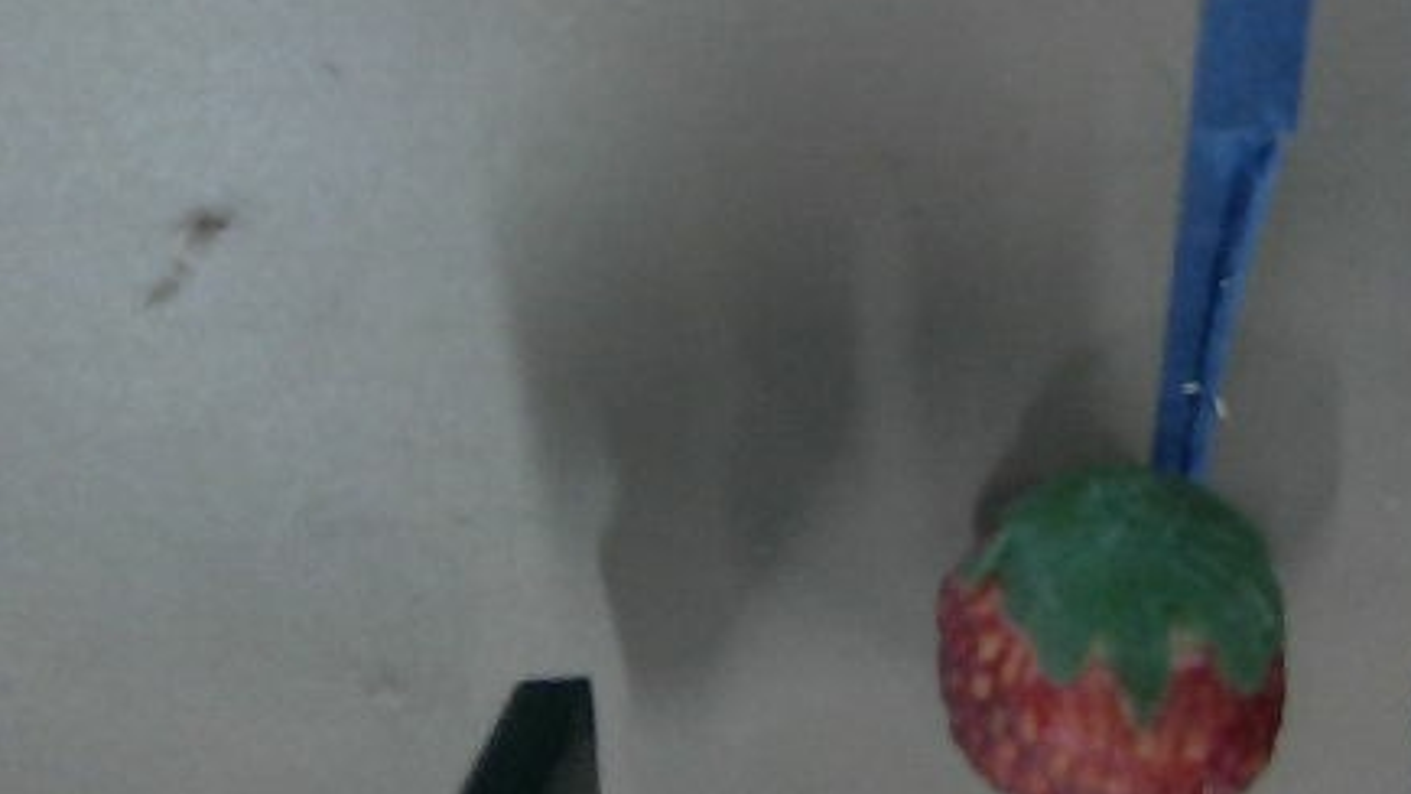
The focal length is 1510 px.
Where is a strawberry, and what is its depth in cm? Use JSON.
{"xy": [1116, 619], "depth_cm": 12.7}
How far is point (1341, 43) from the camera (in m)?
0.134
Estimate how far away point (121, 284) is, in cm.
13.5
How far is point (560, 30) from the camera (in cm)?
12.9
